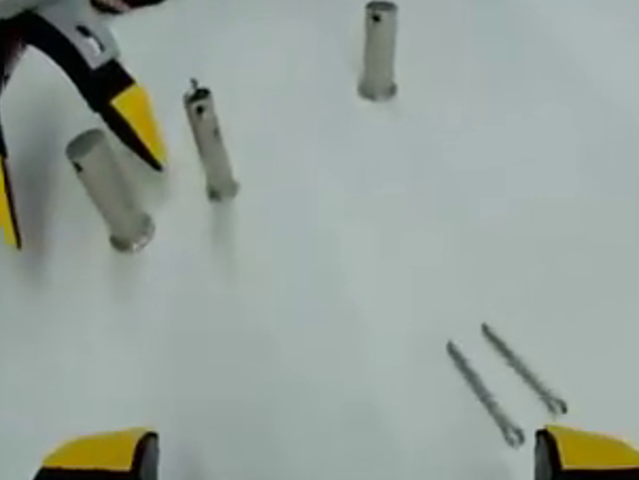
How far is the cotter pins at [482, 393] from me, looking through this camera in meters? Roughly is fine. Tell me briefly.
About 0.16 m.
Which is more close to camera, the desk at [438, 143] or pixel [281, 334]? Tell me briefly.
That would be pixel [281, 334].
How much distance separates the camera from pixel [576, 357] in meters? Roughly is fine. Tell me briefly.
About 0.17 m.
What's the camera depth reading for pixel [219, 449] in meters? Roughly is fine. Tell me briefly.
It's about 0.16 m away.
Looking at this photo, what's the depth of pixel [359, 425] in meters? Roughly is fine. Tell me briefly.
About 0.16 m.
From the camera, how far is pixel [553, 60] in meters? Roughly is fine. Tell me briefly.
Pixel [553, 60] sits about 0.32 m away.
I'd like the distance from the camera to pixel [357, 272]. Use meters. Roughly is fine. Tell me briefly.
Approximately 0.20 m.
